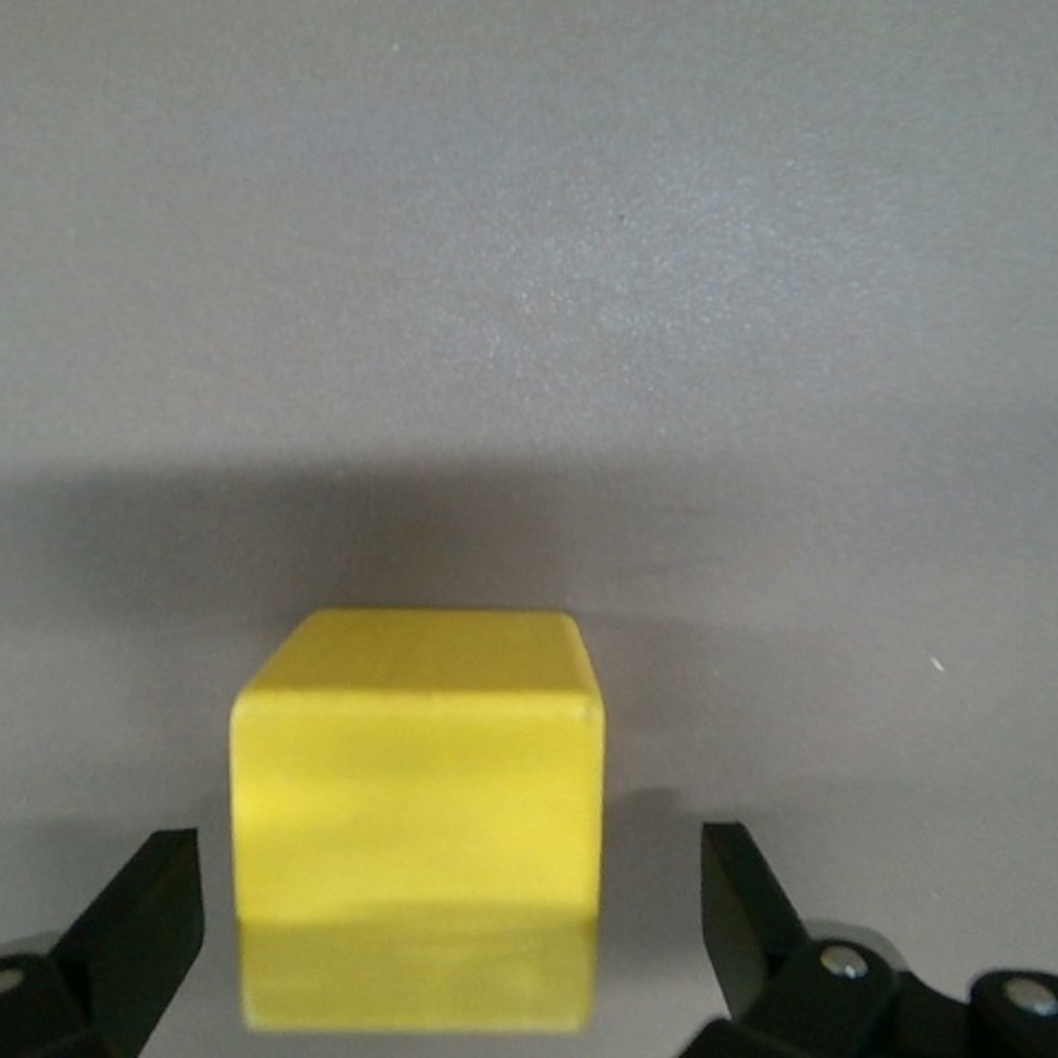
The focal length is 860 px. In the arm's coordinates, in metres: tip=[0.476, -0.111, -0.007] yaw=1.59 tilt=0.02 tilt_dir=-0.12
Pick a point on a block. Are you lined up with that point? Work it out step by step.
Block: pixel (417, 849)
Going straight down, the gripper lands at: (451, 842)
Gap right in the picture ≈ -0.002 m
Gap up in the picture ≈ 0.021 m
Picture right, in the arm's axes = (cos(yaw), sin(yaw)) = (cos(1.59), sin(1.59)) = (-0.019, 1.000)
Picture up, in the arm's axes = (-sin(yaw), cos(yaw)) = (-1.000, -0.019)
Move = gap right × picture right + gap up × picture up = -0.002 × (-0.019, 1.000) + 0.021 × (-1.000, -0.019) = (-0.021, -0.002) m
Target = tip + move = (0.476, -0.111) + (-0.021, -0.002) = (0.455, -0.113) m
Length of the move = √((-0.021)² + (-0.002)²) = 0.021 m
Lined up (within 0.02 m)? 0.021 ≥ 0.02, so no
